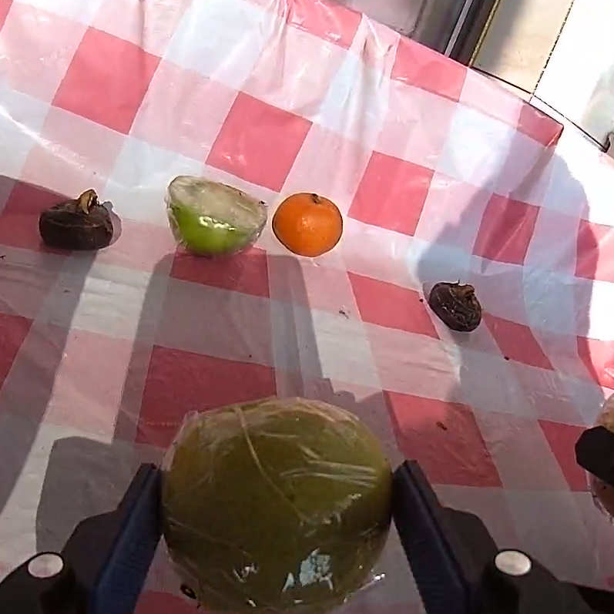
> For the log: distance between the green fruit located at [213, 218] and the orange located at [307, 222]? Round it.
around 3 in
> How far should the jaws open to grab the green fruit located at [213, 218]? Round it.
around 2 in
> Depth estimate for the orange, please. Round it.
around 12 in
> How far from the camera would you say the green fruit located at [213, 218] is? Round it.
around 10 in
